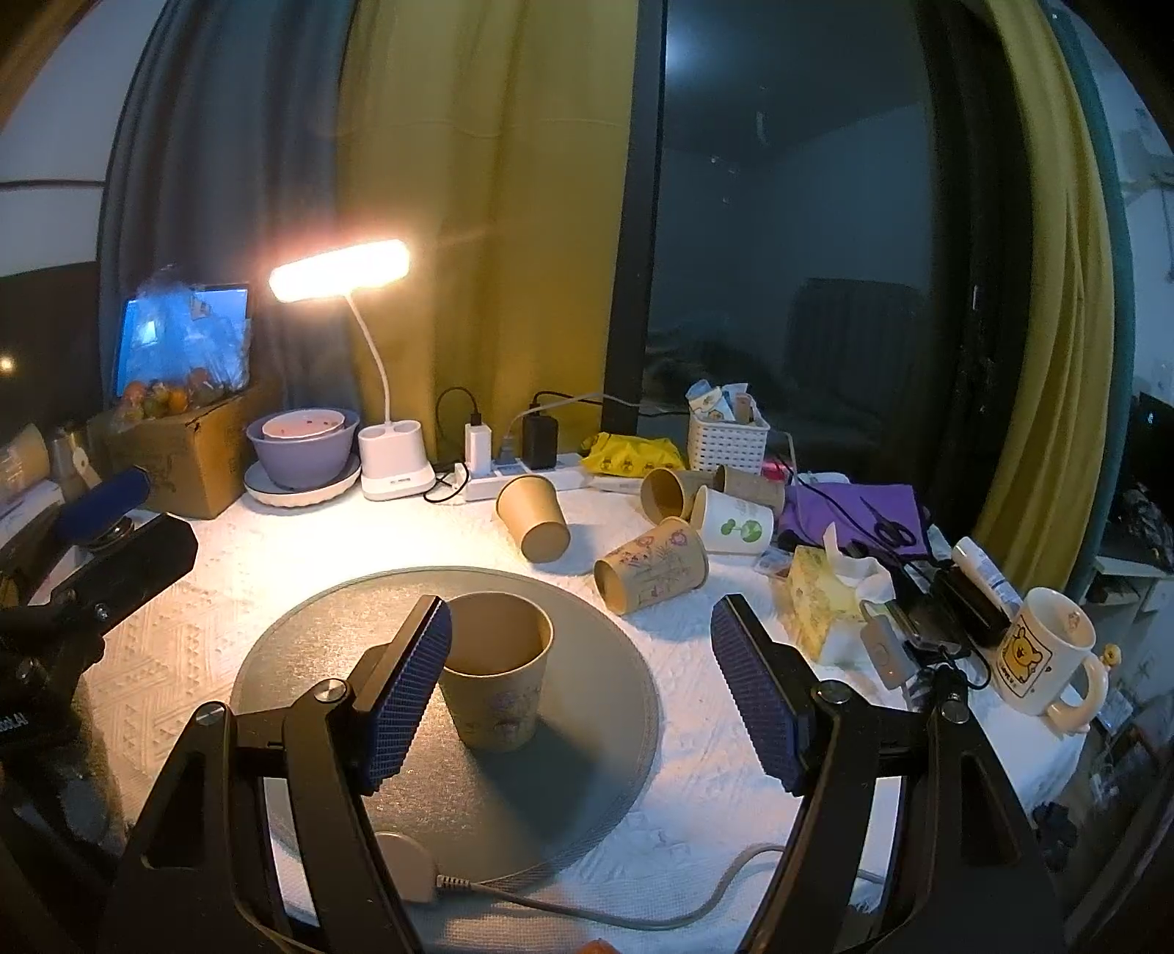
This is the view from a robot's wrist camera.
Input: If the image were flipped only top to bottom, which side of the paper cup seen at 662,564 would the desk lamp be on, right or left?
Output: Left.
Input: For the desk lamp and the paper cup to be equally far from the camera by moving only the desk lamp, should the desk lamp go toward the camera or away from the camera?
Output: Toward the camera.
Input: If the camera were level and pointing due south, would the cardboard box seen at 197,455 be toward the east or west?
Output: East.
Input: To drag the desk lamp toward the centre of the photo, which way should it be pulled, right or left?
Output: Right.
